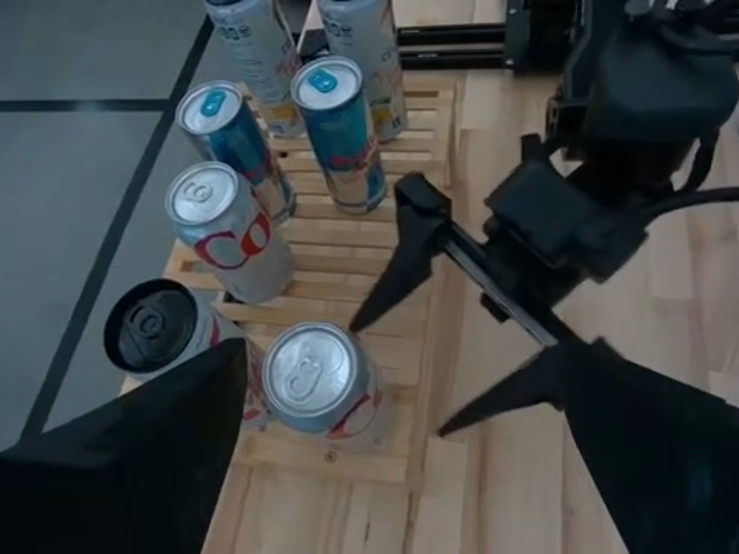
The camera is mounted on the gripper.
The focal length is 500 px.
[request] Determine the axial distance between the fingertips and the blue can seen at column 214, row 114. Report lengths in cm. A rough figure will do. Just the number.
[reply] 28
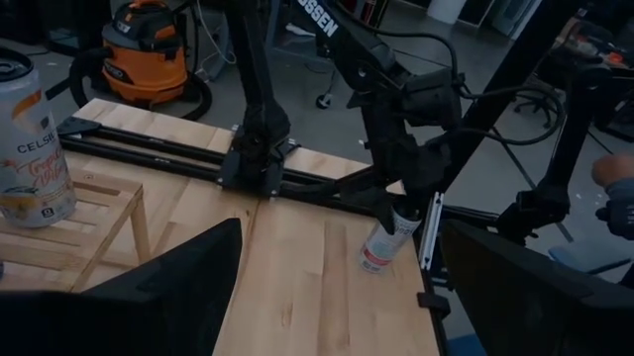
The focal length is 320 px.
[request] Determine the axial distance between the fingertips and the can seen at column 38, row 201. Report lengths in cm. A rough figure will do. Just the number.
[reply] 17
